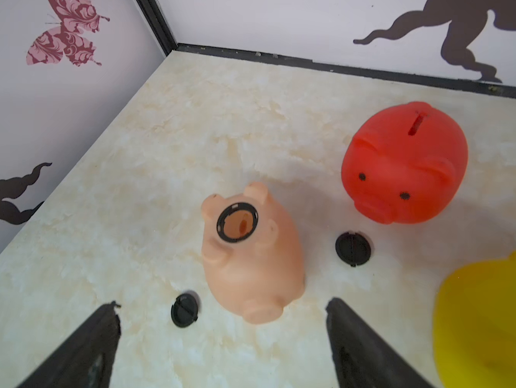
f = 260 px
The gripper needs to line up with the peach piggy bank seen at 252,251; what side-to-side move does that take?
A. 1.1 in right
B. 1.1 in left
A
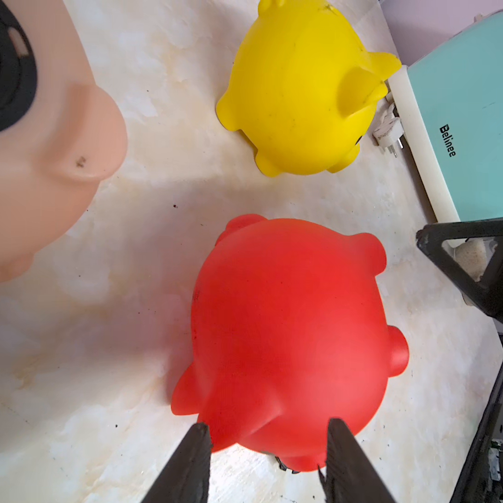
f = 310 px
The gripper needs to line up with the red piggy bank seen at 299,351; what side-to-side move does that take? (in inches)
0.6 in right.
